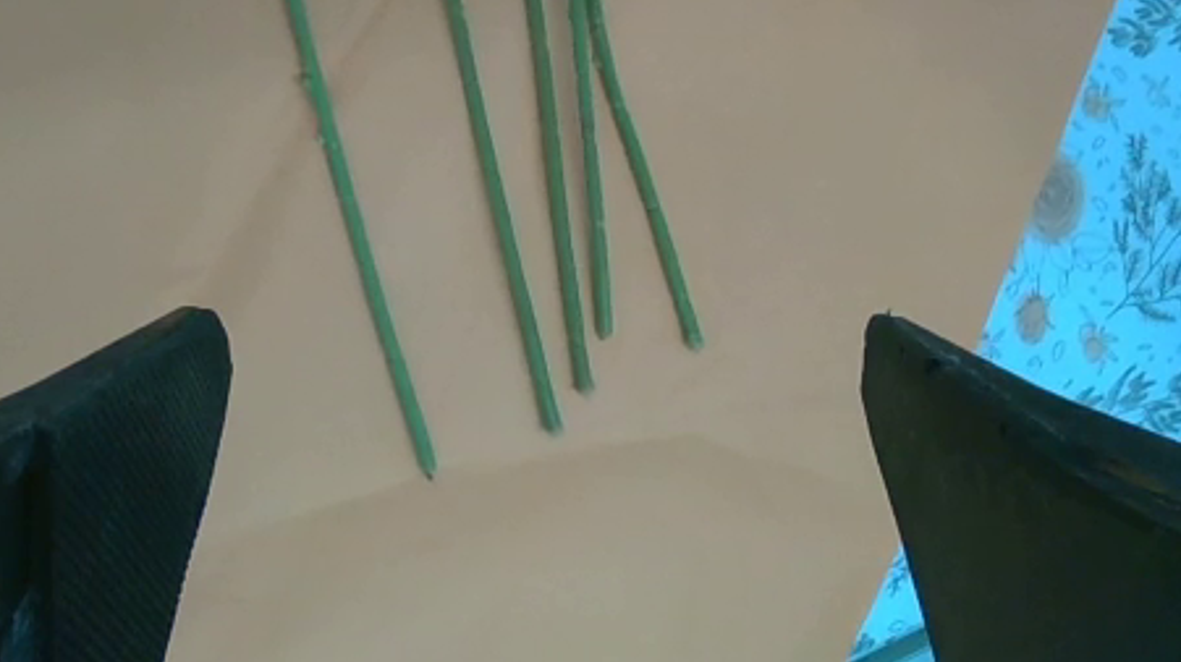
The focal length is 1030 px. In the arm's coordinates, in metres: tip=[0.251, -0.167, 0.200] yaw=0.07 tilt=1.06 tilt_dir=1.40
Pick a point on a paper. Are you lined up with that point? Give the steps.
Paper: at (9, 129)
Going straight down, the gripper lands at: (308, 343)
Gap right in the picture ≈ -0.089 m
Gap up in the picture ≈ 0.060 m
Picture right, in the arm's axes = (cos(yaw), sin(yaw)) = (cos(0.07), sin(0.07)) = (0.998, 0.070)
Picture up, in the arm's axes = (-sin(yaw), cos(yaw)) = (-0.070, 0.998)
Move = gap right * picture right + gap up * picture up = -0.089 * (0.998, 0.070) + 0.060 * (-0.070, 0.998) = (-0.093, 0.054) m
Goal = tip + move = (0.251, -0.167) + (-0.093, 0.054) = (0.158, -0.113) m
Distance to move = sqrt((-0.093)^2 + 0.054^2) = 0.108 m
Lined up (within 0.02 m)? 0.108 >= 0.02, so no
